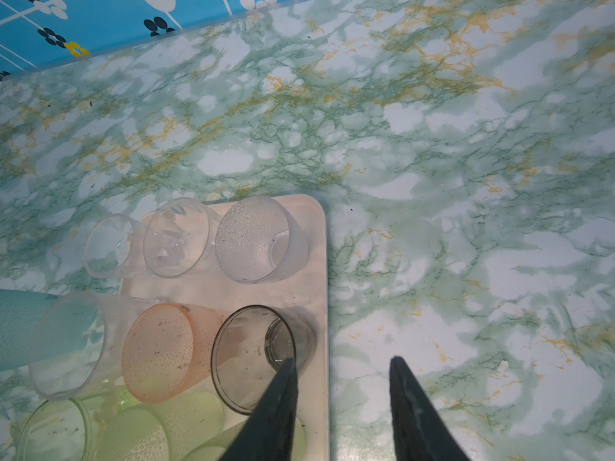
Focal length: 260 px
distance from camera to the spot at pixel <489, 378> = 21.4 cm
the spot at pixel <95, 149> depth value = 46.6 cm
lens-to-spot at pixel <395, 271> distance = 26.2 cm
